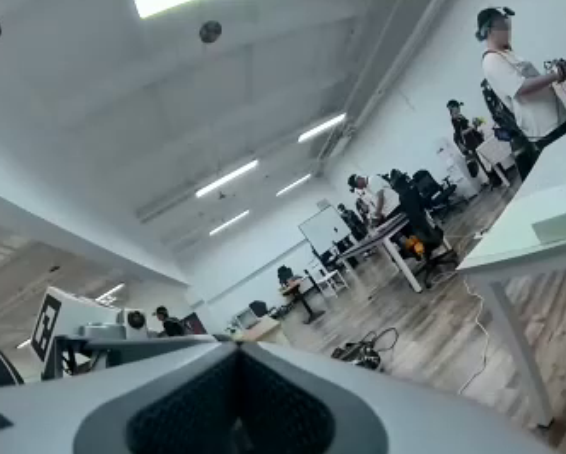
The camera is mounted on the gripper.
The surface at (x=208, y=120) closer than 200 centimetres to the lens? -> No
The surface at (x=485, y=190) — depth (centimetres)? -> 434.2 centimetres
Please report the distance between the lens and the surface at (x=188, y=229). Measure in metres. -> 6.300 metres
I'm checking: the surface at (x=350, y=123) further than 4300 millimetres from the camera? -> Yes
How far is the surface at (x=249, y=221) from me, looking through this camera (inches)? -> 258.2 inches
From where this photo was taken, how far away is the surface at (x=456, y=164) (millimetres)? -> 4665 millimetres
